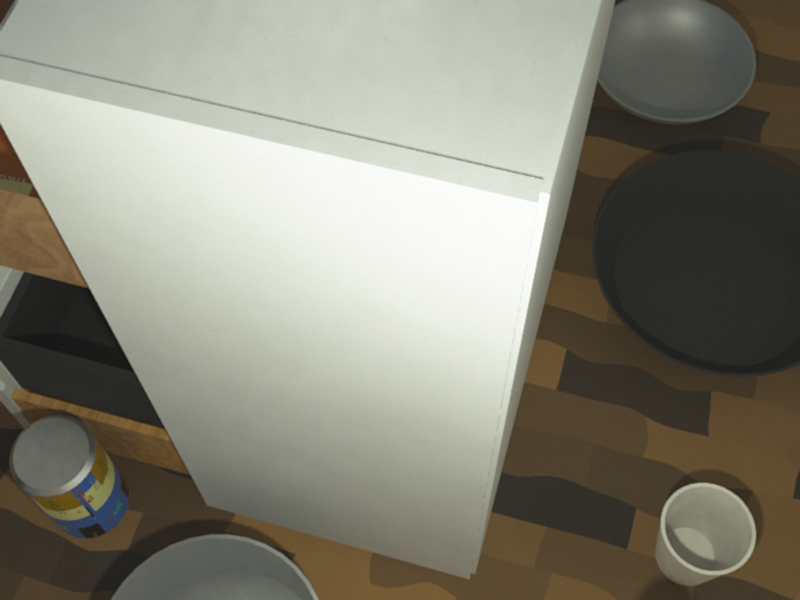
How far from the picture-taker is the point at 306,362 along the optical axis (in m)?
0.608

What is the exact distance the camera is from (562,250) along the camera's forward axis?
106.2 cm

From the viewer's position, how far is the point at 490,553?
0.923 meters

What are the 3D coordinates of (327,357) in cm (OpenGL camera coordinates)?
(-3.9, -3.1, -59.3)

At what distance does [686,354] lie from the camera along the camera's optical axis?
1.004m

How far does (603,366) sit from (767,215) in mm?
235

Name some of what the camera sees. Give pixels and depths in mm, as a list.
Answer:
- bowl (675, 60): 1166 mm

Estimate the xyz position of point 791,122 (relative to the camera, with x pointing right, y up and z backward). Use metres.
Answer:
(0.404, 0.183, -1.131)

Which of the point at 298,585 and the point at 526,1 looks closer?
the point at 526,1

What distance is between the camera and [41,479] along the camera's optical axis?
2.725ft

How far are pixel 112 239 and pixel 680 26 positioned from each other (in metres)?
0.813

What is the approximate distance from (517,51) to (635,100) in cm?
73.0

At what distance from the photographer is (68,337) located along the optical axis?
883 mm

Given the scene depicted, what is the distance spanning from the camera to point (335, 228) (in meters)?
0.470

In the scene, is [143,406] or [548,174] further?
[143,406]

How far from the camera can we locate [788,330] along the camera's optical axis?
3.327ft

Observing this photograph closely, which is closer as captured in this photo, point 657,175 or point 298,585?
point 298,585

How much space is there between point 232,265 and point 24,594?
51.7cm
